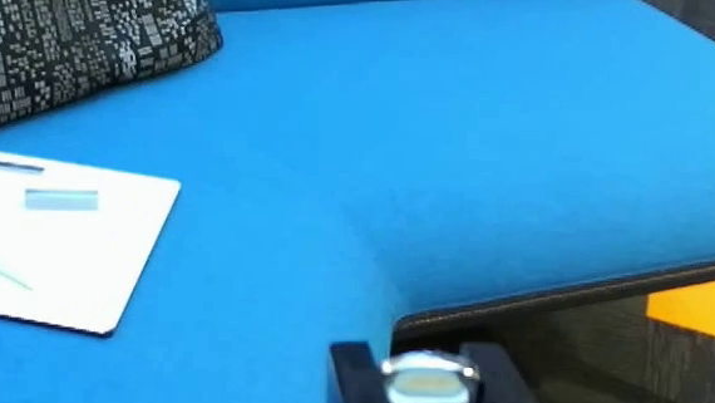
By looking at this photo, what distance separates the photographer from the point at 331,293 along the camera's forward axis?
69.2 cm

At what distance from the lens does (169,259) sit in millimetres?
681

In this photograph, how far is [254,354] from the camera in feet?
2.016

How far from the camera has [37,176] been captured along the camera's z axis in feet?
2.404

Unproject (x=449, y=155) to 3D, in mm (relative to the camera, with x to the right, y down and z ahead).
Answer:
(82, -41, 867)

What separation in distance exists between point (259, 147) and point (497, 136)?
23.4 cm

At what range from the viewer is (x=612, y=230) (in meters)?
0.865

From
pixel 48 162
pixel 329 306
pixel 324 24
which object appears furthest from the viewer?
pixel 324 24

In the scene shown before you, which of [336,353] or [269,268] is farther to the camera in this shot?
[269,268]

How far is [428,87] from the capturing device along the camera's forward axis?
0.983 m

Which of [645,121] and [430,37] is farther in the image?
[430,37]

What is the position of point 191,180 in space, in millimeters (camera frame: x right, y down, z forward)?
(-141, -18, 772)

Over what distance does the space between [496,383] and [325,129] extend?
735mm

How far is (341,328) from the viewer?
0.671 meters

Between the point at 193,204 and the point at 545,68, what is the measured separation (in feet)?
1.579

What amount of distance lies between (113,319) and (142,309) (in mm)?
27

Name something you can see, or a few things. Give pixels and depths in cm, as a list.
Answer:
- spoon (428, 386): 15.5 cm

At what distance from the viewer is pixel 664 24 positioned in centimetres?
122.2
